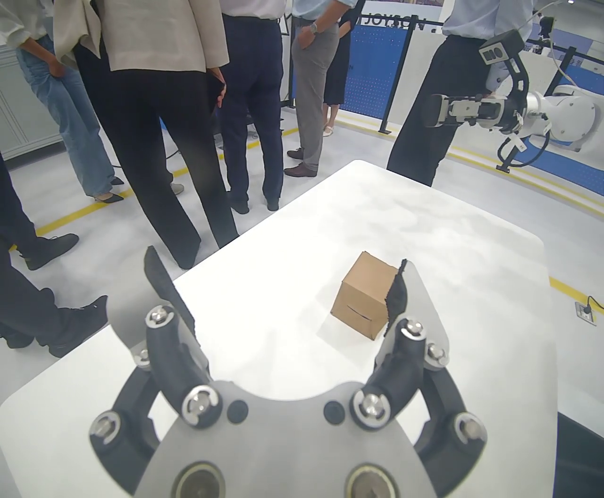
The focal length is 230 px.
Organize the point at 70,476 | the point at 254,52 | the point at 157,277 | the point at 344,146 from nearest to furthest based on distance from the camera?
the point at 157,277 → the point at 70,476 → the point at 254,52 → the point at 344,146

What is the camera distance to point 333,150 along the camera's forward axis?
7.880ft

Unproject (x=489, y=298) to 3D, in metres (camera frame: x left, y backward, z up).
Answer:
(-0.393, -0.422, -0.089)

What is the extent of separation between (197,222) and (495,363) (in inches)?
59.88

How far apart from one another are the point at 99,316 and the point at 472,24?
177.8 cm

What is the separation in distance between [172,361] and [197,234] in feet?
3.874

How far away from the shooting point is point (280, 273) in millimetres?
413

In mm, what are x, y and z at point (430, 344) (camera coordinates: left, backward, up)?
(-52, -80, -33)

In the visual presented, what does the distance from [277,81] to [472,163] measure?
2508mm

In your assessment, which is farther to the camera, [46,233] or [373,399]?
[46,233]

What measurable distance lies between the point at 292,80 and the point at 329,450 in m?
4.166

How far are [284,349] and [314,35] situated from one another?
5.377ft

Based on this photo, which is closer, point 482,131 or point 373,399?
point 373,399

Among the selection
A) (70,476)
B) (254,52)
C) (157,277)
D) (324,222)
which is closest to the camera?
(157,277)

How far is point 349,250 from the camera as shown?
47.5cm

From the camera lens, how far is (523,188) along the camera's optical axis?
210.7 cm

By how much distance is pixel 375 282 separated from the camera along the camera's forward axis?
312 mm

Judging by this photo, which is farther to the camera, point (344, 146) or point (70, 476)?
point (344, 146)

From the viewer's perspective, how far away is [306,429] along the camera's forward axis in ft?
0.175

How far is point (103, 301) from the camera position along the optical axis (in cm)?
93.0

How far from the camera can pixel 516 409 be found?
28.6 centimetres

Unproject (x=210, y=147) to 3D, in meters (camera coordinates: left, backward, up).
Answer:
(0.300, -0.855, 0.404)

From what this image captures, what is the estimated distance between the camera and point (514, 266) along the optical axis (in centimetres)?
49.0
